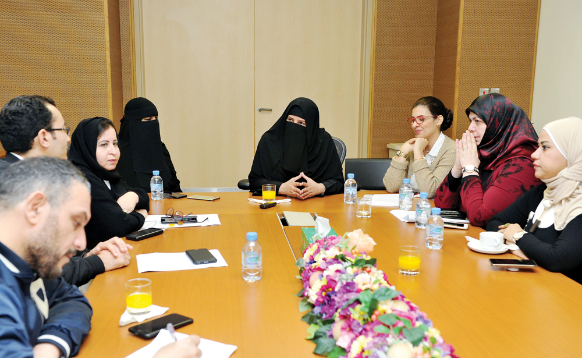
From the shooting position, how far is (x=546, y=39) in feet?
13.3

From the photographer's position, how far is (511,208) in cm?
218

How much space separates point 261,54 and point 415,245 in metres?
3.75

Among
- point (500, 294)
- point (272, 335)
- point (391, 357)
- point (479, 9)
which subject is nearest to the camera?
point (391, 357)

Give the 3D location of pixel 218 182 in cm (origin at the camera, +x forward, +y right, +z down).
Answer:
(542, -86, 4)

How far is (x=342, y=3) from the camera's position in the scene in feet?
17.1

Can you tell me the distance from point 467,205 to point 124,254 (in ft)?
5.62

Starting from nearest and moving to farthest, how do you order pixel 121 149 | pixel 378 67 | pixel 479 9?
pixel 121 149 < pixel 479 9 < pixel 378 67

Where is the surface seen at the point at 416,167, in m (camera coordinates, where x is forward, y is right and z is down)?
(3.10, 0.85, -0.08)

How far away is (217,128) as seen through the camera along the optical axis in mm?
5289

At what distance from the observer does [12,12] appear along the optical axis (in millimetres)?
3912

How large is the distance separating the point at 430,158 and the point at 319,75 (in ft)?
7.79

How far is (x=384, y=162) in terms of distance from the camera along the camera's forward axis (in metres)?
3.71

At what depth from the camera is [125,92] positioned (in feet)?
16.0

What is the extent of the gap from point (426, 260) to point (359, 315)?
84cm

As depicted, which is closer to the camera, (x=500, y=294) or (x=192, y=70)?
(x=500, y=294)

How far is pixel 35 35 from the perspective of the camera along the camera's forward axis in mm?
3977

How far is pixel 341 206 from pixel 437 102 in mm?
1252

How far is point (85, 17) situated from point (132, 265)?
3133 millimetres

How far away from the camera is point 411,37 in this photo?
500 cm

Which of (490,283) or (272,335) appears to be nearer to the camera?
(272,335)

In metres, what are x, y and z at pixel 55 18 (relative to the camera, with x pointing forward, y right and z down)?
(3.96, -2.05, -1.40)

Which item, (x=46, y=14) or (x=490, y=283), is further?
(x=46, y=14)
